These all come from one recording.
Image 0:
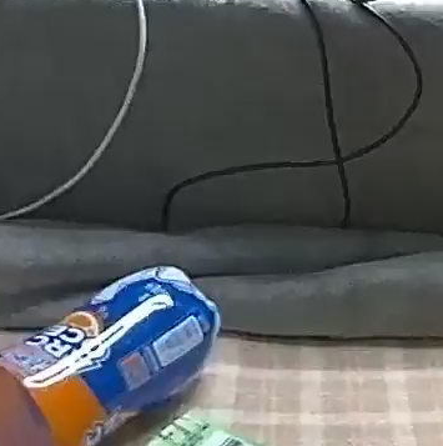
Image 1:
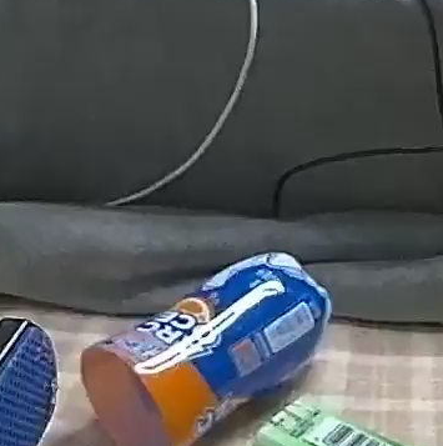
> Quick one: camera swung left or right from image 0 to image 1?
left
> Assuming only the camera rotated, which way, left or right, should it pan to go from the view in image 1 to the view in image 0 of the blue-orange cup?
right
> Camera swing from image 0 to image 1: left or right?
left
